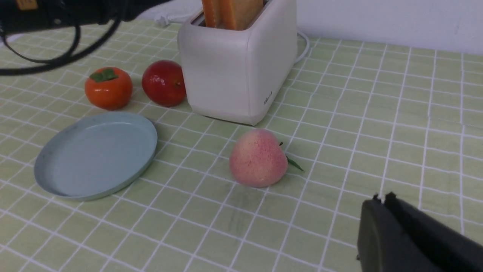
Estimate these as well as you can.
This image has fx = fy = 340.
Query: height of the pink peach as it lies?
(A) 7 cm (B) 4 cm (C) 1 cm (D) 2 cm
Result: A
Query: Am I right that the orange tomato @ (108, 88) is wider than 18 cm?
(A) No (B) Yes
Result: A
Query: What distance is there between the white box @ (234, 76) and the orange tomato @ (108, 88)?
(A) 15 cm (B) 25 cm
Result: B
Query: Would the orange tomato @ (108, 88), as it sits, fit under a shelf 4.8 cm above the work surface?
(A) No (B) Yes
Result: A
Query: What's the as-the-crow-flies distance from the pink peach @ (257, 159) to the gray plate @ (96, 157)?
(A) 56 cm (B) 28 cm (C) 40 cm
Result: B
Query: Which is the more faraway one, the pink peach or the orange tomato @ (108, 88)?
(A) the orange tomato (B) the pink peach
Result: A
